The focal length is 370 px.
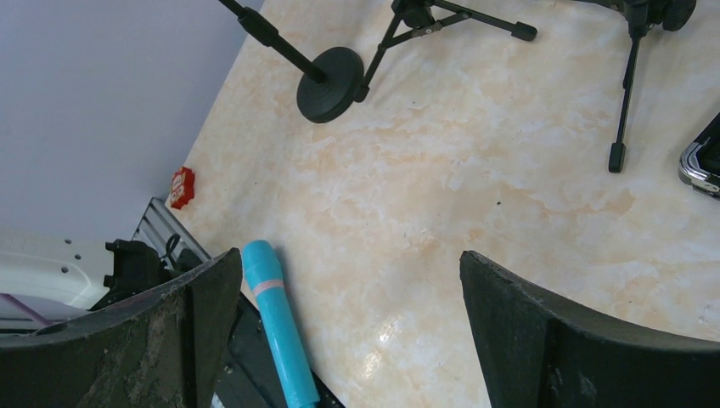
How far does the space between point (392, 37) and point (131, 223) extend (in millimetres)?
640

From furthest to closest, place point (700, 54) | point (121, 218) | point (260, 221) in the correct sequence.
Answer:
point (121, 218), point (260, 221), point (700, 54)

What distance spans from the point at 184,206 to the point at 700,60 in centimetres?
70.0

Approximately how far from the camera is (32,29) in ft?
1.777

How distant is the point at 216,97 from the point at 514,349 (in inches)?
28.80

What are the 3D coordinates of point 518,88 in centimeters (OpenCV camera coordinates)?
(14.9, -11.1, 34.5)

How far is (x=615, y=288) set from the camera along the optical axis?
0.853ft

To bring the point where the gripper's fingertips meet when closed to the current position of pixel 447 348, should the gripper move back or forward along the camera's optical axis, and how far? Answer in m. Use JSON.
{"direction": "forward", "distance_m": 0.169}

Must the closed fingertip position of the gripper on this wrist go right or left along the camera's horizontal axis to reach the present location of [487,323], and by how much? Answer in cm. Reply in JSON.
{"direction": "right", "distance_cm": 4.4}

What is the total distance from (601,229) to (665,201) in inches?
1.72

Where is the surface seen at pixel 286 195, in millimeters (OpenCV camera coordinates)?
(-101, -16, 502)

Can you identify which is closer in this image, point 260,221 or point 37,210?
point 260,221

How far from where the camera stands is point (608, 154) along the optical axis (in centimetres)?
28.6

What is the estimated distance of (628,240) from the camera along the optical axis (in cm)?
26.3

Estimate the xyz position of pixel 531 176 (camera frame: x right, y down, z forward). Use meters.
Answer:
(0.148, -0.026, 0.316)

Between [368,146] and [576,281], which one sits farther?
[368,146]

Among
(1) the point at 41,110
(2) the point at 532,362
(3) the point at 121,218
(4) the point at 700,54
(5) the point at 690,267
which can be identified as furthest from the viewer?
(3) the point at 121,218

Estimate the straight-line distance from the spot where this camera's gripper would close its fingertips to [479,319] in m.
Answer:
0.054

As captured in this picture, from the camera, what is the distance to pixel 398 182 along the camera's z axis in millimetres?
397

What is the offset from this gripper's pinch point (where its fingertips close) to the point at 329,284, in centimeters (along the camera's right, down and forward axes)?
(-3.0, 6.7, 26.6)

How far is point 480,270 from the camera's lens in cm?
12.4

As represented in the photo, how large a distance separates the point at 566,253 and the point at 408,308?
0.145m

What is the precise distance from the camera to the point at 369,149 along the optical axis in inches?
17.12

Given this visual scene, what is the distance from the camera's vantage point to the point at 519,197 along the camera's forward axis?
31.7 centimetres

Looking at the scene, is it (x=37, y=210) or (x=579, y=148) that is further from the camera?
(x=37, y=210)

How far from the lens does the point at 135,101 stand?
2.177 ft

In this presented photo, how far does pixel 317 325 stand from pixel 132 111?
54.5cm
